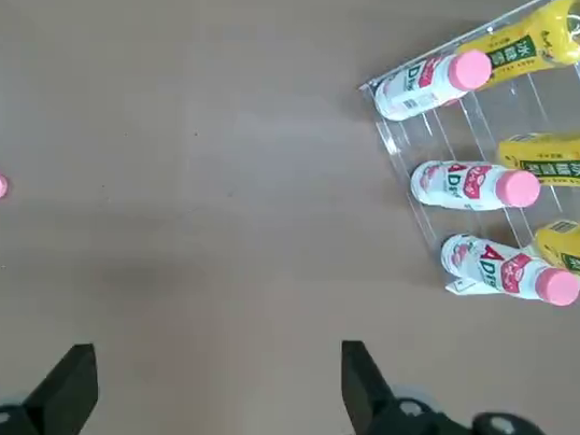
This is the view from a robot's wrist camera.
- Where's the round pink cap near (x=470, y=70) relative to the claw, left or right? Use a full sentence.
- To bring the tool in line with the round pink cap near (x=470, y=70), nudge it right.
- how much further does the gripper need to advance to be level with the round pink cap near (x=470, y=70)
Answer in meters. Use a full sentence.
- Only counting the approach direction, the round pink cap near (x=470, y=70) is forward of the fingertip plane by 0.297 m.
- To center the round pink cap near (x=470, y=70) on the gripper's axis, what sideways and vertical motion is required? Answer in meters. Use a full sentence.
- To line the gripper up with the round pink cap near (x=470, y=70) in its own frame, it should move 0.242 m to the right and 0.156 m up.
